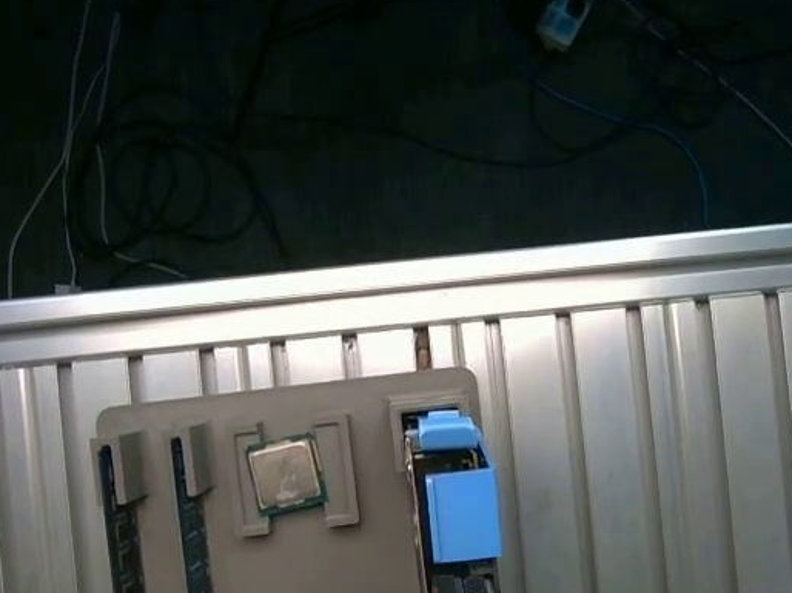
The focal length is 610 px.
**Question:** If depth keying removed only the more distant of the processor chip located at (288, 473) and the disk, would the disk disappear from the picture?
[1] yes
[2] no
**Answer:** 2

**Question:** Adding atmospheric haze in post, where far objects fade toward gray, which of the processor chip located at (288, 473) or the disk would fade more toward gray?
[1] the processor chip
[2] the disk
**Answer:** 1

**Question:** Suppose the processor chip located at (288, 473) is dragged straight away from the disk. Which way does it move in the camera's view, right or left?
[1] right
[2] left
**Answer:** 2

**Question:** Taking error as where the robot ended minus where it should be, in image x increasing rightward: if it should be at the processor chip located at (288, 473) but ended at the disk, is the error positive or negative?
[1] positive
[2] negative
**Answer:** 1

